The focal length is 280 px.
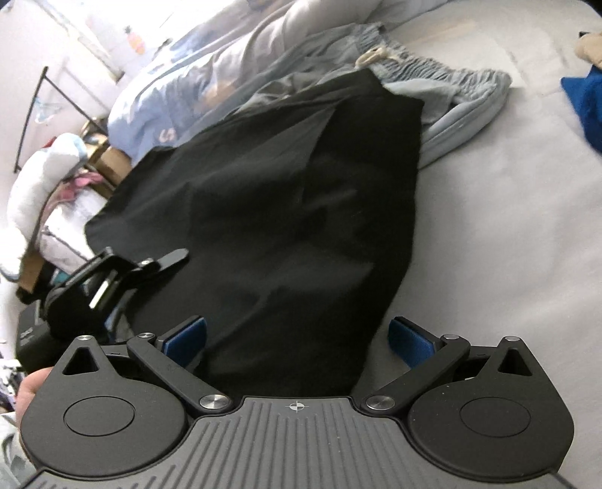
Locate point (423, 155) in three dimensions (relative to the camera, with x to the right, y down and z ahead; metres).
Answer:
(0.099, -0.078, 0.200)

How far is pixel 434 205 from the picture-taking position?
0.181 metres

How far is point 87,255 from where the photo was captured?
0.998m

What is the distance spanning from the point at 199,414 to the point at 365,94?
0.215m

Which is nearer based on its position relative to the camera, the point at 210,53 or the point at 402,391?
the point at 402,391

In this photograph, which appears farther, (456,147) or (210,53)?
(210,53)

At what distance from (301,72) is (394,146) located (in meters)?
0.404

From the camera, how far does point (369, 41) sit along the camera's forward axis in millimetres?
376

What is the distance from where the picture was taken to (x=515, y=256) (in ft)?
0.421

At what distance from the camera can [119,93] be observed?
3.748ft

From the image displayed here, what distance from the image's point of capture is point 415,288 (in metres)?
0.160

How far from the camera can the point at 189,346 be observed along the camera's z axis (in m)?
0.111

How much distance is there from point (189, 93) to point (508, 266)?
0.743m

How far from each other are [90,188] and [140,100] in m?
0.674

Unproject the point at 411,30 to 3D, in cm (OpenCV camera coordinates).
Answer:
(22.4, -44.6, 39.9)

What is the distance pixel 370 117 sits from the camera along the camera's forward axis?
169mm

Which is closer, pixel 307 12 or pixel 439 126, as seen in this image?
pixel 439 126

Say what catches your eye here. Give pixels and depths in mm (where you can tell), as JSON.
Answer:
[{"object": "black garment", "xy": [286, 196]}, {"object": "patterned duvet", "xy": [169, 102], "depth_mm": 627}, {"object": "grey bed sheet", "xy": [508, 233], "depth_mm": 137}]
